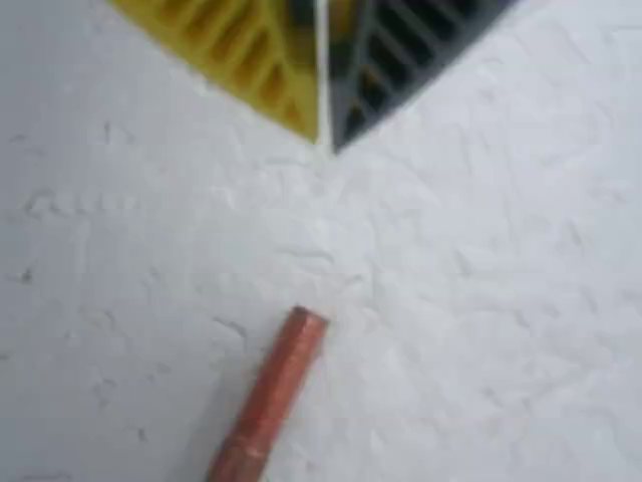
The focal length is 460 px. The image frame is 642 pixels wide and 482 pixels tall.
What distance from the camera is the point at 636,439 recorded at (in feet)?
0.62

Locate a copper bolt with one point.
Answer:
[269,397]
